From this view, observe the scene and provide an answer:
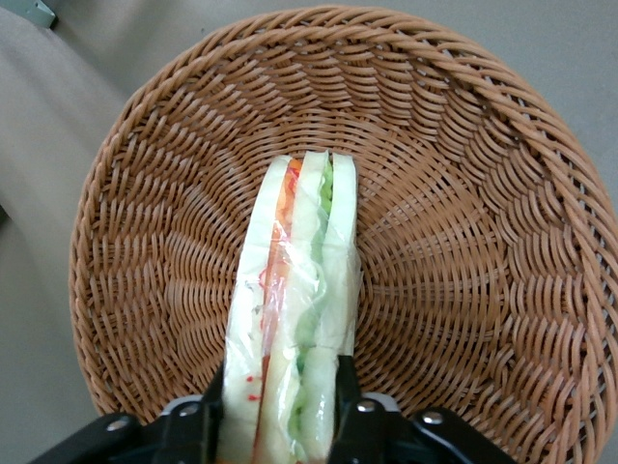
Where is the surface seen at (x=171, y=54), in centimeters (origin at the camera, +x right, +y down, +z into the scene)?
(-10.3, -13.4, 27.3)

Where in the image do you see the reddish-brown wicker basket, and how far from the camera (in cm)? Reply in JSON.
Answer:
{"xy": [454, 213], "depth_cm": 20.8}

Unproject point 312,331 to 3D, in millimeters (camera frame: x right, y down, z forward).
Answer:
(0, 35, 142)

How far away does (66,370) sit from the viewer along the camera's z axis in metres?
0.31

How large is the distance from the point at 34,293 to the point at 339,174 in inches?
11.63

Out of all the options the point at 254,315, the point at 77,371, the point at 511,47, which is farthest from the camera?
the point at 77,371

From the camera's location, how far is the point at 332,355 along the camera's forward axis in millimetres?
141

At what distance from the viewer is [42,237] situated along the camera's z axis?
315 mm

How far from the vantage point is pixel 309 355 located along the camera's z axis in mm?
139

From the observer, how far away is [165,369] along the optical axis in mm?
257

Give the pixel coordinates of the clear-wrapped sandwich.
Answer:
(294, 319)

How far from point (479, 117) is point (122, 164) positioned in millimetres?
200

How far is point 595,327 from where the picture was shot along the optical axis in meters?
0.15

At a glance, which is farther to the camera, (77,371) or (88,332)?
(77,371)

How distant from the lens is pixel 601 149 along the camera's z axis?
200 mm

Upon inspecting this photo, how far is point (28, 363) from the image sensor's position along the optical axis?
1.061 feet

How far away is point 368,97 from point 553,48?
0.10 meters

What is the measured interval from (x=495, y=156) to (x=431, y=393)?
0.14 m

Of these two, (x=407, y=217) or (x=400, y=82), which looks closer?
(x=400, y=82)
